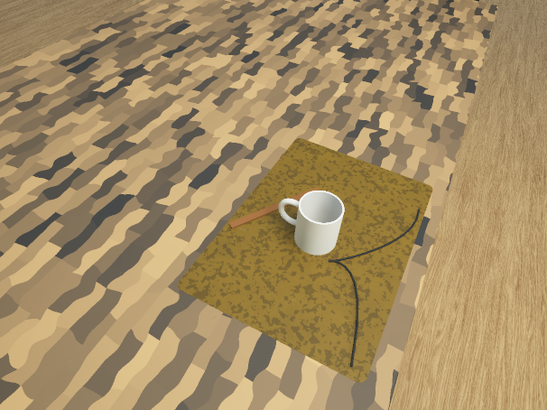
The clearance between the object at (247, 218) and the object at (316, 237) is 1.5 in.
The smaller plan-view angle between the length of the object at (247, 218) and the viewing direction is 56°.
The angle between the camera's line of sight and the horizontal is 47°.
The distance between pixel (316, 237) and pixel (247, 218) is 5.6 in.
